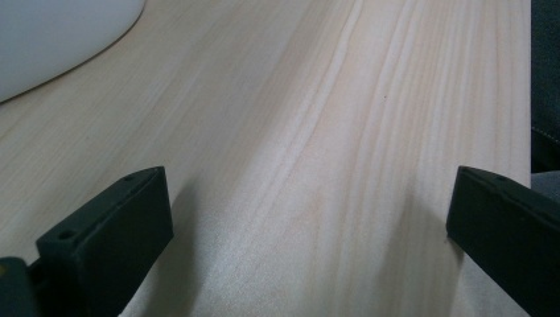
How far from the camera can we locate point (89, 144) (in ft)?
0.37

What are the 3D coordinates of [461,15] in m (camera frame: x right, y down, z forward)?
(0.095, -0.075, 0.149)

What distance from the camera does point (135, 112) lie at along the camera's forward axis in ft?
0.39

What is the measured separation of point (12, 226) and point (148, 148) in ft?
0.17

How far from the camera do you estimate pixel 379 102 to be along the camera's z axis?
123mm

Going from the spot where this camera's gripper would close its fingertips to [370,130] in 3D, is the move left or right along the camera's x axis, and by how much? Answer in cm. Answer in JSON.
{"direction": "right", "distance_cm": 2.7}

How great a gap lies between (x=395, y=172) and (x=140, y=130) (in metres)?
0.10

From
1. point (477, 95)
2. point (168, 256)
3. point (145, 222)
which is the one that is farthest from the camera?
point (477, 95)

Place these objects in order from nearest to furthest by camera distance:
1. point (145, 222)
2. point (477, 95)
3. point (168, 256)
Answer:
point (145, 222), point (168, 256), point (477, 95)

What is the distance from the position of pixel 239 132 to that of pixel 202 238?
0.04m

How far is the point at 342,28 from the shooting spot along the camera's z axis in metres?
0.14

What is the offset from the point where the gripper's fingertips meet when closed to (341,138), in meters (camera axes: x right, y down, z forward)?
(0.015, -0.016, 0.001)

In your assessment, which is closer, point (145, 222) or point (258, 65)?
point (145, 222)

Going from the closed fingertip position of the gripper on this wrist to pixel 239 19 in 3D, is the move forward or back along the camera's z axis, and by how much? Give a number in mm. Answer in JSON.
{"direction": "forward", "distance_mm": 31}

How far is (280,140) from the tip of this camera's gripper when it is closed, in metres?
0.02

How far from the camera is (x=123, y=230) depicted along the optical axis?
0.06 metres

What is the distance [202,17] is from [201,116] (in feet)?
0.20

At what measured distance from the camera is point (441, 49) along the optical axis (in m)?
0.14

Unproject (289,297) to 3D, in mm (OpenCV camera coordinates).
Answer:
(3, 43, 88)

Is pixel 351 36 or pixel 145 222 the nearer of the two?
pixel 145 222

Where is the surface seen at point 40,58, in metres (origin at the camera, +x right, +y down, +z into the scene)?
(-0.099, -0.041, 0.118)

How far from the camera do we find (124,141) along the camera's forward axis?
0.11 meters

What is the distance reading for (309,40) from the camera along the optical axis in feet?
0.46

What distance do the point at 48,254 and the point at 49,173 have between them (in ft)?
0.24

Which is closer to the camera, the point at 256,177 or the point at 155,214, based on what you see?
the point at 155,214

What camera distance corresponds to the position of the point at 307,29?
0.466ft

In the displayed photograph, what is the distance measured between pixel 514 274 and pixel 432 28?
12.5 centimetres
